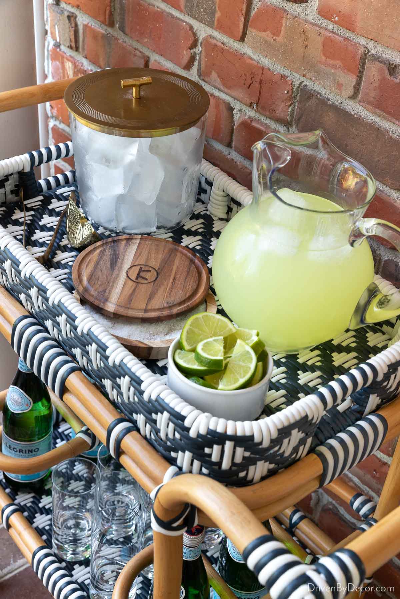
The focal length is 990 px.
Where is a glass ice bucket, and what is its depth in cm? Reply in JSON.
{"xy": [137, 147], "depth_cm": 116.7}
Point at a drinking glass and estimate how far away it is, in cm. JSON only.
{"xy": [73, 506], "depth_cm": 136.3}
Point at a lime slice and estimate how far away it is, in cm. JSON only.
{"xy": [204, 329], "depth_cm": 102.2}
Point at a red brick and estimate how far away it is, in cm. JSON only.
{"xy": [246, 80], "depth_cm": 130.6}
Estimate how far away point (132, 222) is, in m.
1.228
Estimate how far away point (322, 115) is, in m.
1.236
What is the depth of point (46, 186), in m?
1.319
